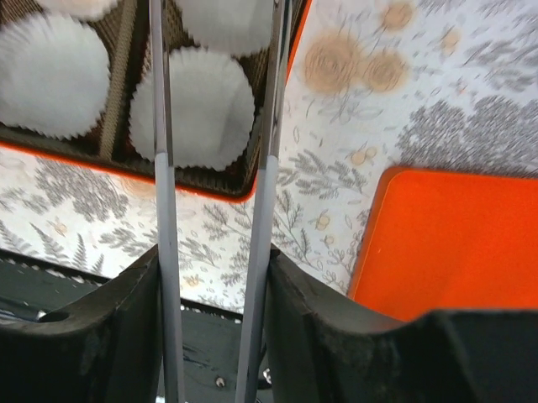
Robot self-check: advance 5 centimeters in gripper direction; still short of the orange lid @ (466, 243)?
Yep.

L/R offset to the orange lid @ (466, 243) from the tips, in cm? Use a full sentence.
Relative to the jaws, the side-to-side position of the orange lid @ (466, 243) is 22.4 centimeters to the right.

